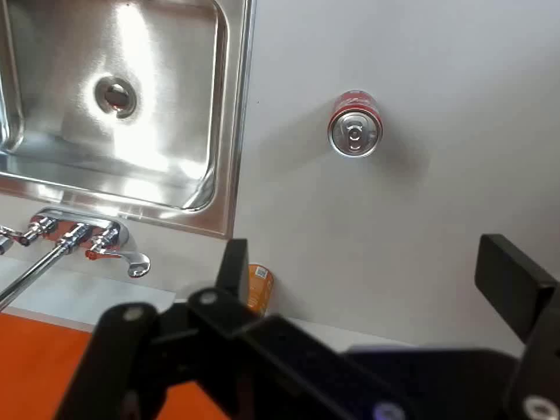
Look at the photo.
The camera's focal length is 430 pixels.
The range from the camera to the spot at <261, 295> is 62 centimetres.
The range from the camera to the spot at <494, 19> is 47 centimetres.
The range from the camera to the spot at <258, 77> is 54 centimetres.
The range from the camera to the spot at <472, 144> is 53 centimetres.
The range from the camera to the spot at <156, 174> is 70 centimetres.
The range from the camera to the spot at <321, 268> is 65 centimetres.
